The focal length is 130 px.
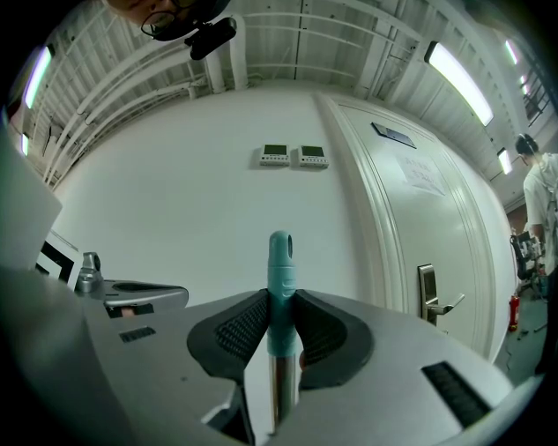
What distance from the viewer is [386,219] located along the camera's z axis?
0.964 feet

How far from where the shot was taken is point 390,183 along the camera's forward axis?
360 millimetres

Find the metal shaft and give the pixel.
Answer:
[279,384]

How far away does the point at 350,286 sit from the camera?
0.796 feet

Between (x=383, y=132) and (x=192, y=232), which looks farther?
(x=383, y=132)

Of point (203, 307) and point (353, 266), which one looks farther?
point (353, 266)

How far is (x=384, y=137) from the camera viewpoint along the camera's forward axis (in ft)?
1.57

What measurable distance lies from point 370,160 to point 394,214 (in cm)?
21.3

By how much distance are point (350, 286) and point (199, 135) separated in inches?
27.75

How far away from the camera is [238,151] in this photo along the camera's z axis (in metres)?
0.39

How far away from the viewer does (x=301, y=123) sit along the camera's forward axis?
0.46 meters

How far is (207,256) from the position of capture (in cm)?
26.2

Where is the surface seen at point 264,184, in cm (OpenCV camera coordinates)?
(-3.7, -9.9, 33.5)

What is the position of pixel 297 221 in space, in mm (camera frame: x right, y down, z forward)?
(42, -3, 297)

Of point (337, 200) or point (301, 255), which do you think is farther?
point (337, 200)

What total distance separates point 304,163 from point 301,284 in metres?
0.31

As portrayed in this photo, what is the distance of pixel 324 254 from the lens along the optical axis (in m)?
0.27

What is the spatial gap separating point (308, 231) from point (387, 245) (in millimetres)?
199
